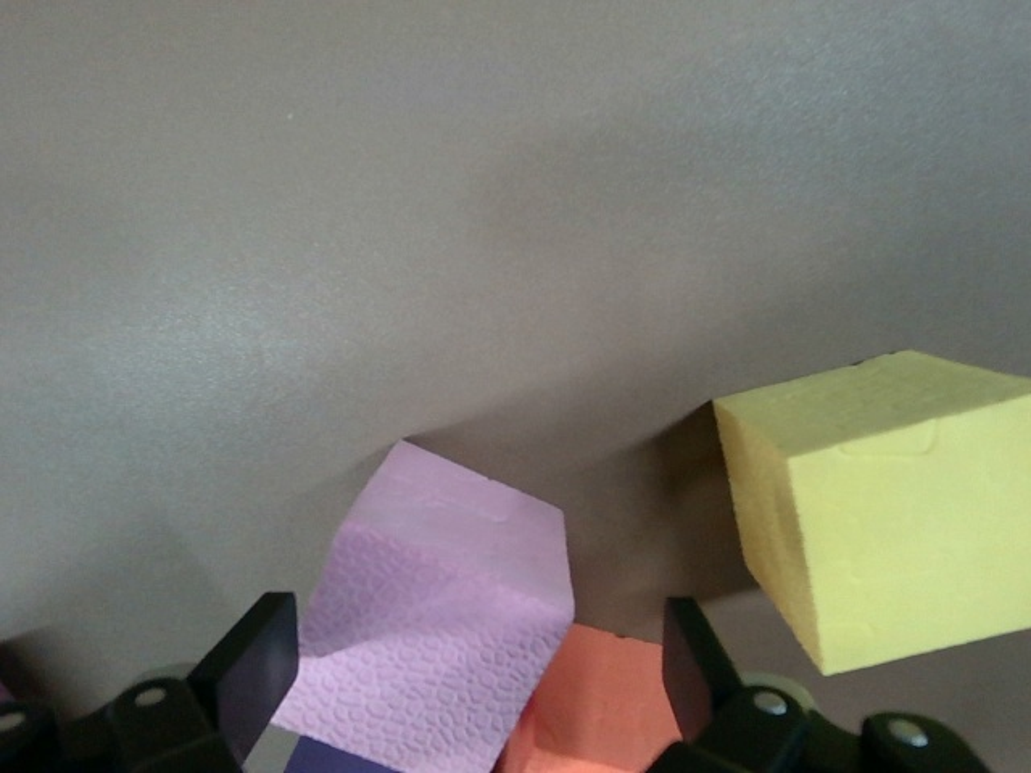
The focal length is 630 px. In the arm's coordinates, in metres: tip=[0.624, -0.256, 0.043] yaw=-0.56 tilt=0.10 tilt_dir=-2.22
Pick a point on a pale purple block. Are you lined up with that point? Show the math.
Pale purple block: pixel (437, 619)
Where the gripper would land: (481, 629)
Error right in the picture: about -0.008 m
Error up in the picture: about 0.014 m
Picture right, in the arm's axes = (cos(yaw), sin(yaw)) = (cos(-0.56), sin(-0.56)) = (0.847, -0.531)
Picture up, in the arm's axes = (-sin(yaw), cos(yaw)) = (0.531, 0.847)
Move = error right * picture right + error up * picture up = -0.008 * (0.847, -0.531) + 0.014 * (0.531, 0.847) = (0.001, 0.016) m
New position = tip + move = (0.624, -0.256) + (0.001, 0.016) = (0.625, -0.240) m
Distance to move = sqrt(0.001^2 + 0.016^2) = 0.016 m
Lined up (within 0.02 m)? 0.016 < 0.02, so yes
